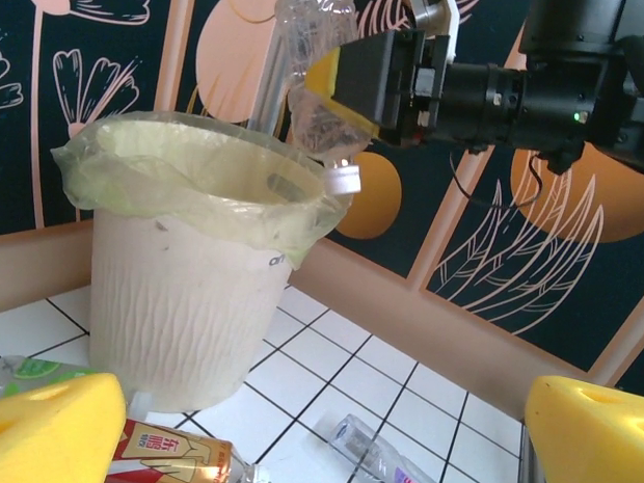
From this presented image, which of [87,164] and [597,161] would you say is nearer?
[87,164]

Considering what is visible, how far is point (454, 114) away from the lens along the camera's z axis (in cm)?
29.7

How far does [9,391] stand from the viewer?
40.6cm

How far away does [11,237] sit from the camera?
0.536 meters

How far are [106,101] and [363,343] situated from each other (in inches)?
22.70

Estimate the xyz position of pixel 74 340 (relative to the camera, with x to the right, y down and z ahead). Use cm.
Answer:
(-33.8, 13.5, 55.1)

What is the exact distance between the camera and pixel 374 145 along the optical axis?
0.798 metres

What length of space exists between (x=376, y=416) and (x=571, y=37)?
0.528 meters

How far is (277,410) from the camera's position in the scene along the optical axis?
22.02 inches

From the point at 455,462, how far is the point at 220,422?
13.23 inches

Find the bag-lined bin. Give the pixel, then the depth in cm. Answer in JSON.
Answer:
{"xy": [176, 305], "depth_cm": 42.6}

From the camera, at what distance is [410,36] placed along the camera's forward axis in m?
0.273

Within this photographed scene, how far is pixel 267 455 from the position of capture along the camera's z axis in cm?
49.1

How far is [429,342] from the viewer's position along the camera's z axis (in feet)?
2.712

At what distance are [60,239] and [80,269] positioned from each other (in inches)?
2.91

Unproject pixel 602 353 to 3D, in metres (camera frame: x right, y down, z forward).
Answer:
(0.477, 0.191, 0.692)

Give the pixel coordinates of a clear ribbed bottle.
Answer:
(319, 56)

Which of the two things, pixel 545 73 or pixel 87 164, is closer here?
pixel 545 73

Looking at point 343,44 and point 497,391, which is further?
point 497,391
